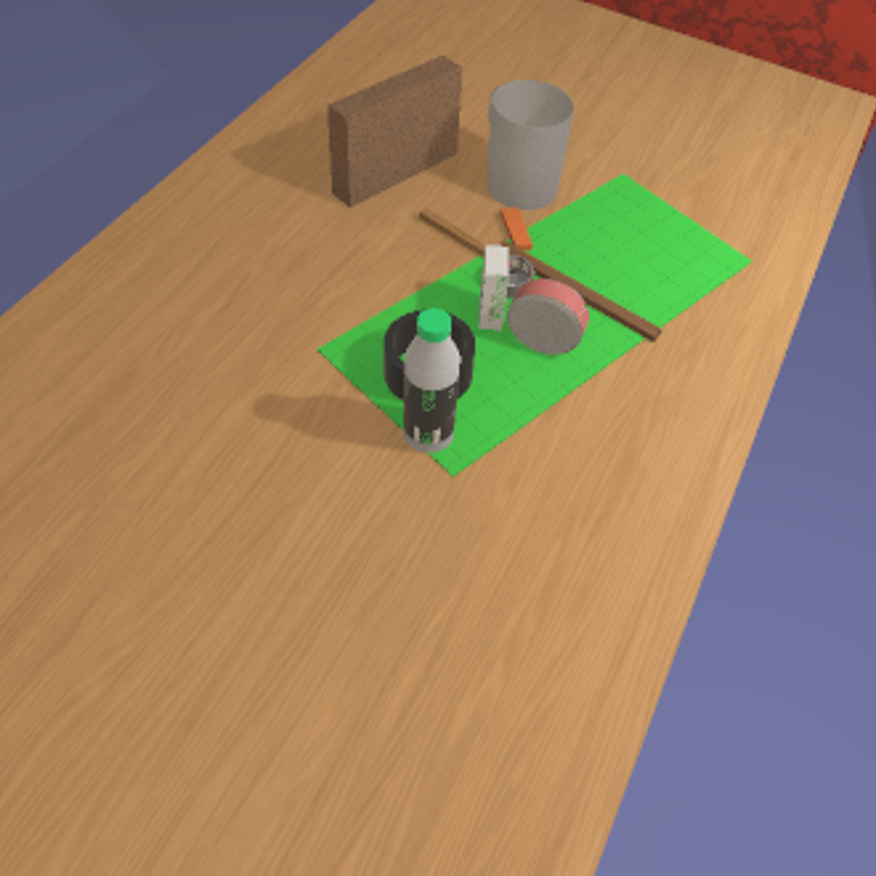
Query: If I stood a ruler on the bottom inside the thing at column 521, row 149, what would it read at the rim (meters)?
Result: 0.12 meters
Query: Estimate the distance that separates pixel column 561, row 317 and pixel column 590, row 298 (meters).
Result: 0.12 meters
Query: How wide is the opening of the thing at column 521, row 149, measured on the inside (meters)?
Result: 0.10 meters
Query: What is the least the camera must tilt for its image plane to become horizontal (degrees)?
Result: 37°
